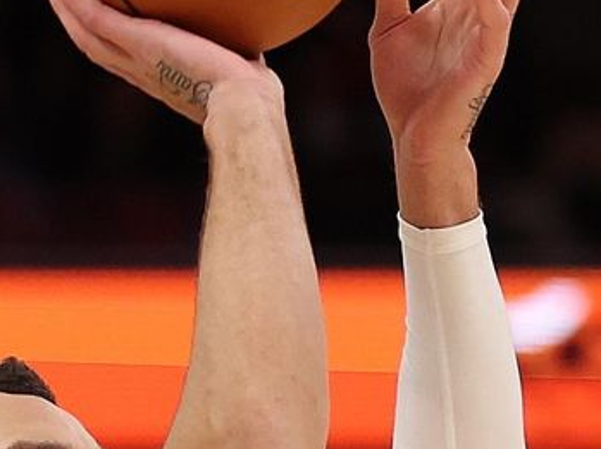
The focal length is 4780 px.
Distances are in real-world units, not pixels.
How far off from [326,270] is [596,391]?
0.95 meters

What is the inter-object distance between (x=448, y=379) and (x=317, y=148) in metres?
12.1

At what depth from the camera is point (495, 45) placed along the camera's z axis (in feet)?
17.0

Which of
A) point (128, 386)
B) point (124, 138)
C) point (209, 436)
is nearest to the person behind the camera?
point (209, 436)

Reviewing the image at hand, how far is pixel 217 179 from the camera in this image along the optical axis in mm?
4455

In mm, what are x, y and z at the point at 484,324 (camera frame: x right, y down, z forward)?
(207, 112, 5385)

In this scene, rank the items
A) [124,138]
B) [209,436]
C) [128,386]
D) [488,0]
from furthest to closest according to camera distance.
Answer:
[124,138] → [128,386] → [488,0] → [209,436]

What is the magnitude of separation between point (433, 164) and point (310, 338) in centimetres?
105

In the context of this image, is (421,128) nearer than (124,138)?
Yes

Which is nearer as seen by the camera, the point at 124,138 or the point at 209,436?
the point at 209,436

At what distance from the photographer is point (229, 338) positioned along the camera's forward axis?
430cm

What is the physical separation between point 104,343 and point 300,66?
3786 millimetres

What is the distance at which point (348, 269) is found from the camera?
15.0 m

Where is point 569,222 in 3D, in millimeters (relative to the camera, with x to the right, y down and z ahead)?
(961, -6, 17145)

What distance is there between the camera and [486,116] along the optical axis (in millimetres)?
18243

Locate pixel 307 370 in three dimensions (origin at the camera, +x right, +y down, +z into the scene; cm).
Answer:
(1, 13, 430)

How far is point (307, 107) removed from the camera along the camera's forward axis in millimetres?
18022

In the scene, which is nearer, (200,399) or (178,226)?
(200,399)

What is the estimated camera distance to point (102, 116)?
18064 mm

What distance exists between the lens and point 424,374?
17.8 feet

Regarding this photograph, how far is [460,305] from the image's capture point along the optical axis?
5357 mm

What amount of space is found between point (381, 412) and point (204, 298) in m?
10.7

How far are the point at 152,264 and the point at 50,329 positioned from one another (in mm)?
384
